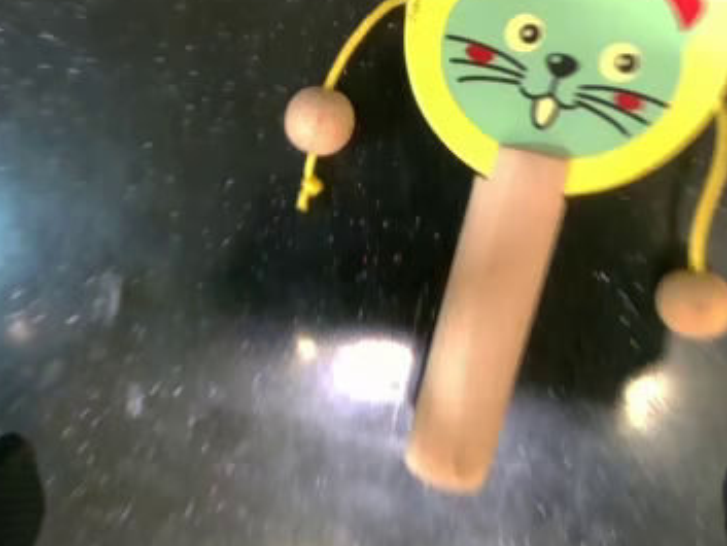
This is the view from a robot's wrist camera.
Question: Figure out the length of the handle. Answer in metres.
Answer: 0.058 metres

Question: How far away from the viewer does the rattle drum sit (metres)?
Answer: 0.104 metres

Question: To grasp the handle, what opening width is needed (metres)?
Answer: 0.015 metres

